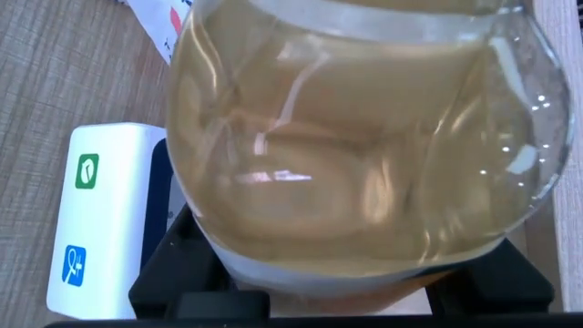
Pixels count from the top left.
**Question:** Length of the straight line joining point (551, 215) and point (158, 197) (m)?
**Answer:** 0.255 m.

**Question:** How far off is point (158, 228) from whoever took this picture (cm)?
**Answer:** 15.3 cm.

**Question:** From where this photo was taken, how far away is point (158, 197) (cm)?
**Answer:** 15.4 cm.

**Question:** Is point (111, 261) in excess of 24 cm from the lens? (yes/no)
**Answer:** No.

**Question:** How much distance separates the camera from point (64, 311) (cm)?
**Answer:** 14.8 cm.

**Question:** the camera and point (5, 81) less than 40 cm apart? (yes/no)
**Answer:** Yes.

